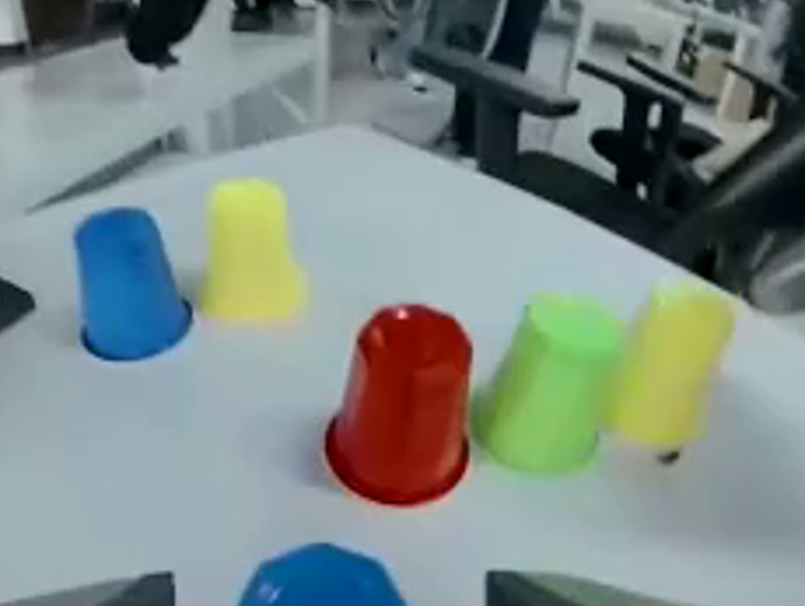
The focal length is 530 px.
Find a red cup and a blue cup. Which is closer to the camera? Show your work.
Red cup: at (400, 429), depth ≈ 22.1 cm
Blue cup: at (138, 317), depth ≈ 30.2 cm
Compare the depths: 22.1 < 30.2
Answer: red cup
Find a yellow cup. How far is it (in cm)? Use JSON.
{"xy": [680, 334], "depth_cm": 24.1}
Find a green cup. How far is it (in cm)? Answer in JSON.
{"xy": [540, 408], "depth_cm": 23.7}
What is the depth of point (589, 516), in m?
0.236
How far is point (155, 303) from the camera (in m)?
0.307
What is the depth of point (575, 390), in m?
0.229
